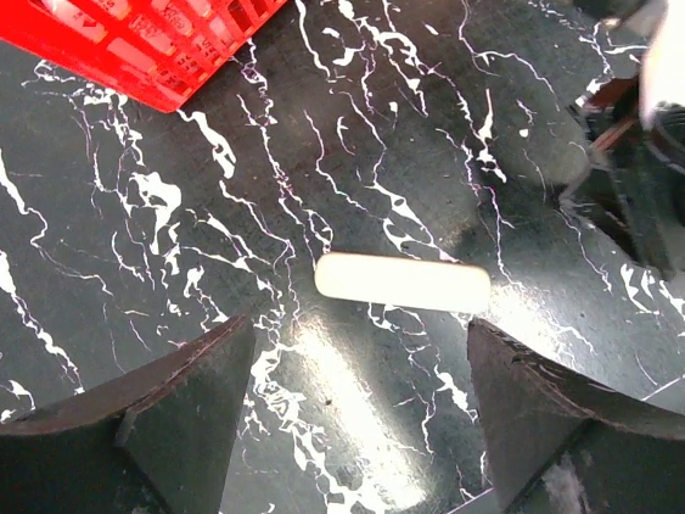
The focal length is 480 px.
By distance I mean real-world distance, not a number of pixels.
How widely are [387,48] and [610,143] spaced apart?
19.2 centimetres

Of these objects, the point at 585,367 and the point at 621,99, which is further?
the point at 585,367

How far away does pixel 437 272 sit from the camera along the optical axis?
0.883ft

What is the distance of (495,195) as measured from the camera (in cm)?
31.9

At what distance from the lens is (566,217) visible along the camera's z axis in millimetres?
315

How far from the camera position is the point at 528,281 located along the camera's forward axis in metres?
0.32

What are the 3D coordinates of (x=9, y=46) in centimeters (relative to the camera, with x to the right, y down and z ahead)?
(-23.8, -15.0, 35.0)

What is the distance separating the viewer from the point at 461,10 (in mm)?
325

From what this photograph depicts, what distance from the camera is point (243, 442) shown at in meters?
0.33

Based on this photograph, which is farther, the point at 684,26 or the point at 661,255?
the point at 661,255

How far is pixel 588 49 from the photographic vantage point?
31.7 centimetres

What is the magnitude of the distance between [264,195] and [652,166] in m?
0.23

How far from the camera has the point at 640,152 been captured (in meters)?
0.17

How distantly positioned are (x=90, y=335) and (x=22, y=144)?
0.476ft

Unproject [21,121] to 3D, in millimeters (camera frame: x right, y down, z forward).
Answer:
(-229, -97, 347)

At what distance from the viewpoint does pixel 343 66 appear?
0.33 m

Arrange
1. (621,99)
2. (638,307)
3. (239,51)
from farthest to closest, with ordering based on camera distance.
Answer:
(239,51) > (638,307) > (621,99)

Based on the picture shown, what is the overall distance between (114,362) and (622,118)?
0.34 m

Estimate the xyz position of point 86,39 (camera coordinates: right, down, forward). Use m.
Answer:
(-0.113, -0.096, 0.215)

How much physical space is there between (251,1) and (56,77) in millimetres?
161

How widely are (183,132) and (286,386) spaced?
191 mm

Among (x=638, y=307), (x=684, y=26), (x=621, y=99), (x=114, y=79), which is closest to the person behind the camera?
(x=684, y=26)

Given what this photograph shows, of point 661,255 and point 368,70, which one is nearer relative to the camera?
point 661,255
